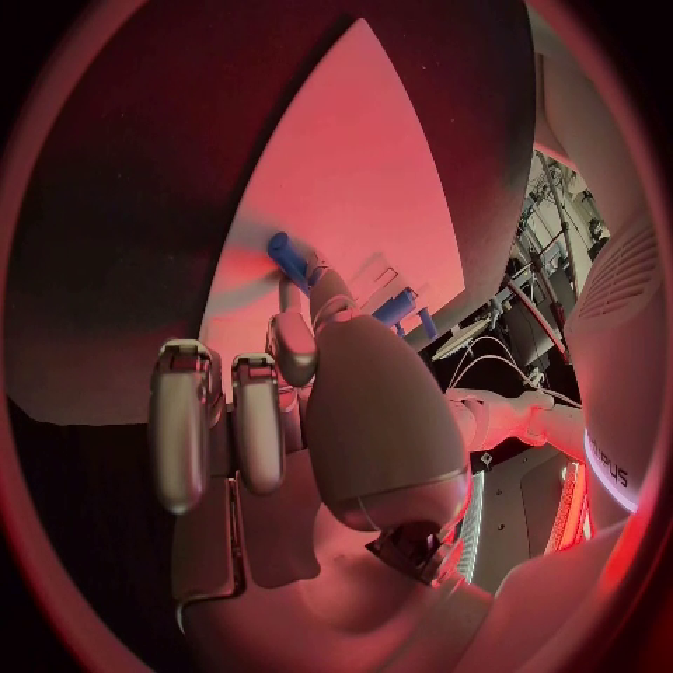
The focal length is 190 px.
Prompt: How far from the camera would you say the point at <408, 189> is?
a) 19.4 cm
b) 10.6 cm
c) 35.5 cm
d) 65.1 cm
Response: b) 10.6 cm

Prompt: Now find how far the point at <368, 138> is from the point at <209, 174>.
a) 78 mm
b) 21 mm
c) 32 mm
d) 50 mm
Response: a) 78 mm

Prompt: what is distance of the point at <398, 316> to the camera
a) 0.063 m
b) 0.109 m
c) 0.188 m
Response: c) 0.188 m

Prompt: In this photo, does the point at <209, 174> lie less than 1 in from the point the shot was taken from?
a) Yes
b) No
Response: b) No

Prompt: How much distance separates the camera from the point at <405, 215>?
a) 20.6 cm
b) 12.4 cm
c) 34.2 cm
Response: b) 12.4 cm

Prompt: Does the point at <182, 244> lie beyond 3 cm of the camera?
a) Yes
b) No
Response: a) Yes

